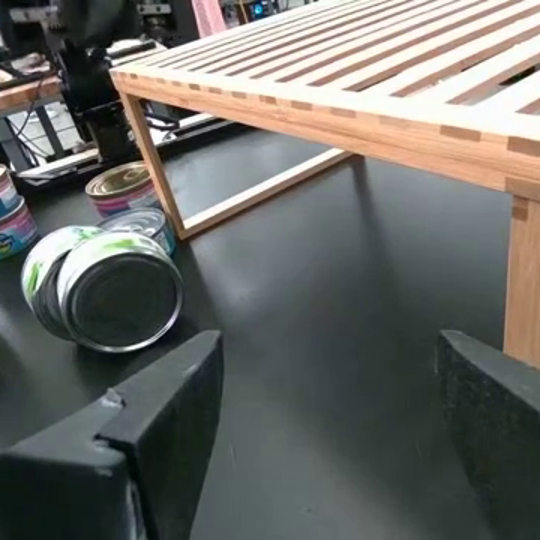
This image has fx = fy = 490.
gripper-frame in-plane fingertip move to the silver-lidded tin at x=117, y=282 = left by 125 millimeters, then down by 69 millimeters
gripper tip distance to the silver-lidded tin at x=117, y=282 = 257 millimeters
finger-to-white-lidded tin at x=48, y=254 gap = 296 millimeters
